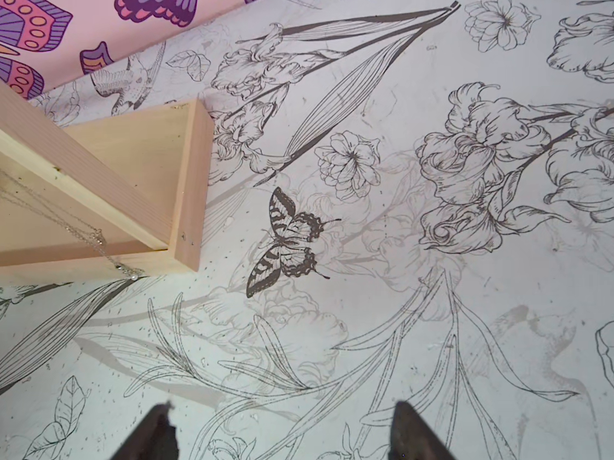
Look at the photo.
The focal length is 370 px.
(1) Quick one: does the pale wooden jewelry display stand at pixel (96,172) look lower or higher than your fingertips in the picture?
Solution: higher
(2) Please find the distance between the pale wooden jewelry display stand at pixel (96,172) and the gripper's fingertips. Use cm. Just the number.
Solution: 19.9
